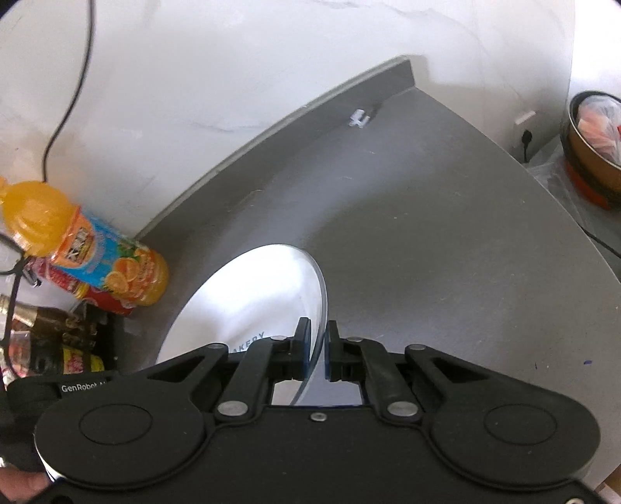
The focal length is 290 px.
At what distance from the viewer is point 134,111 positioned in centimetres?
23.9

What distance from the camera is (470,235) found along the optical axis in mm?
232

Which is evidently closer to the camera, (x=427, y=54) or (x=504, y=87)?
(x=427, y=54)

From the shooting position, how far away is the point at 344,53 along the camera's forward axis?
28.5 centimetres

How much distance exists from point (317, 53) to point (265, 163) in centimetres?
15.6

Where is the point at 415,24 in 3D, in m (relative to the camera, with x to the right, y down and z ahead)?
(0.128, -0.308, 0.272)

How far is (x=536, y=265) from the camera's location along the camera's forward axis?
0.640 ft

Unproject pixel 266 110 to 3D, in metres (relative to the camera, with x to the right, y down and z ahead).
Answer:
(-0.063, -0.178, 0.314)

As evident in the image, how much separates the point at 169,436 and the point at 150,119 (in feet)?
1.078

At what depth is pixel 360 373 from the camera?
93mm

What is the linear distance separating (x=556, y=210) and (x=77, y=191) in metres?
0.545

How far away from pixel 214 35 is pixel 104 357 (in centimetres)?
46.3

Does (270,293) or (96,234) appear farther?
(96,234)

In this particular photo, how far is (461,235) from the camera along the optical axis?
236 millimetres

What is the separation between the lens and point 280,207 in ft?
1.100

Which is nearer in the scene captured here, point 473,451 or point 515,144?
point 473,451

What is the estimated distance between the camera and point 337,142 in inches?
13.56

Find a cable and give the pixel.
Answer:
[78, 89]
